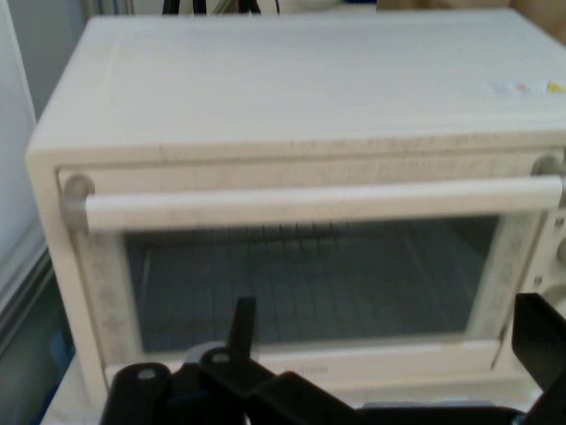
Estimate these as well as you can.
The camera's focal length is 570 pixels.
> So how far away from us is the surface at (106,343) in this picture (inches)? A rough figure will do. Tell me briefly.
20 in, roughly.
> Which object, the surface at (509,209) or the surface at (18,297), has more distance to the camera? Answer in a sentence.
My answer is the surface at (18,297).
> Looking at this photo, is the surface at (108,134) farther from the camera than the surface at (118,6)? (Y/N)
N
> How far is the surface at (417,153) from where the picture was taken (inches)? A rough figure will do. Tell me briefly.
Roughly 18 in.
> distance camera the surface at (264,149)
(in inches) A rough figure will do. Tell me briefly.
Maybe 18 in.
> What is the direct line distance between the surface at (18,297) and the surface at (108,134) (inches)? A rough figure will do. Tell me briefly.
Looks like 16 in.
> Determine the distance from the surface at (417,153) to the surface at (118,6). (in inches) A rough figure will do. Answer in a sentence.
I get 35 in.
